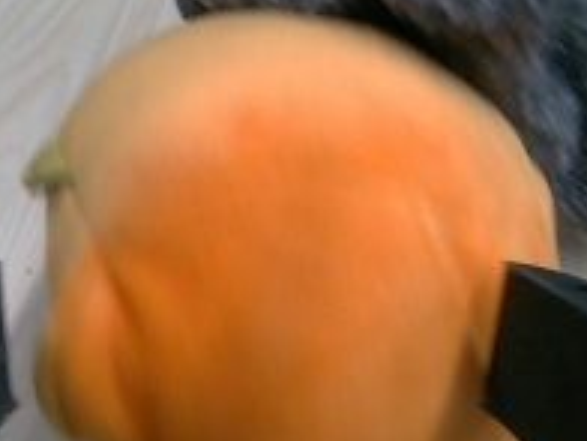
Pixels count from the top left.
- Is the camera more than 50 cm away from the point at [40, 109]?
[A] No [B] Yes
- A
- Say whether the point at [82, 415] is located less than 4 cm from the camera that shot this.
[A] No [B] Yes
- A
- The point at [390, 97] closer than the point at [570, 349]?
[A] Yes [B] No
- B
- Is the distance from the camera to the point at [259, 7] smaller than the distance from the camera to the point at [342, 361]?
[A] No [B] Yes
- A
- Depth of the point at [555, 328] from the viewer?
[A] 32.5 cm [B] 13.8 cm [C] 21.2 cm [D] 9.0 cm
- D
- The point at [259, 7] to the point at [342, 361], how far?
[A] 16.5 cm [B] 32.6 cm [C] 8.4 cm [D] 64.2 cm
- C
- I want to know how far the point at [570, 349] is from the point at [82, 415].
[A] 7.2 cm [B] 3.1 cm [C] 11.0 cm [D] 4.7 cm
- A
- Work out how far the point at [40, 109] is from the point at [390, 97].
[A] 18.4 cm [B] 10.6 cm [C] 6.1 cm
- A
